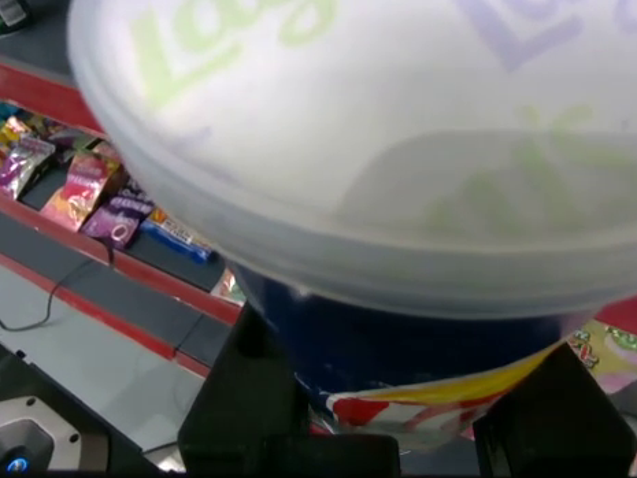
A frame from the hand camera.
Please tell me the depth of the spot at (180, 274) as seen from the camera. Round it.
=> 0.80 m
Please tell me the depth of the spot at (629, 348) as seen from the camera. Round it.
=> 0.48 m
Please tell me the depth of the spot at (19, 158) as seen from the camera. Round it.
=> 0.97 m
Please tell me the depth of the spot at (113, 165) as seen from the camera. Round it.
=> 0.92 m
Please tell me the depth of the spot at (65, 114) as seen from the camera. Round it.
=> 0.46 m
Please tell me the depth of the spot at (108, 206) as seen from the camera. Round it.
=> 0.89 m
